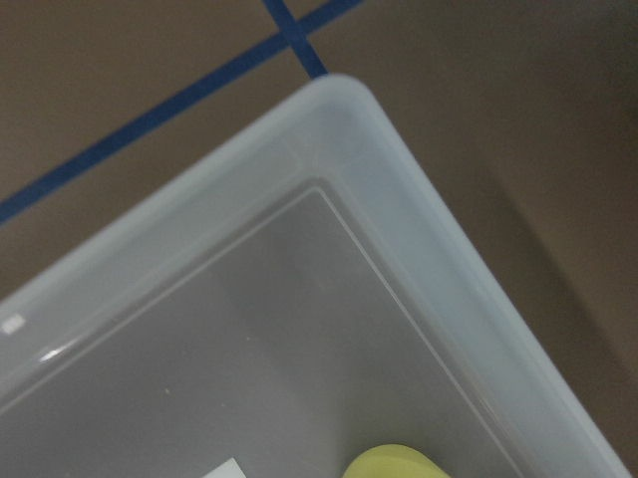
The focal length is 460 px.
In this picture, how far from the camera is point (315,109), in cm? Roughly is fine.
20 cm

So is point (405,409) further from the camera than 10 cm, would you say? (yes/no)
Yes

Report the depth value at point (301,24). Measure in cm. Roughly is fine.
24 cm

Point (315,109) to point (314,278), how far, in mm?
83 mm

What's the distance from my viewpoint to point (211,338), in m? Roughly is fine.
0.23 m

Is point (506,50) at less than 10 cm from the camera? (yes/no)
No

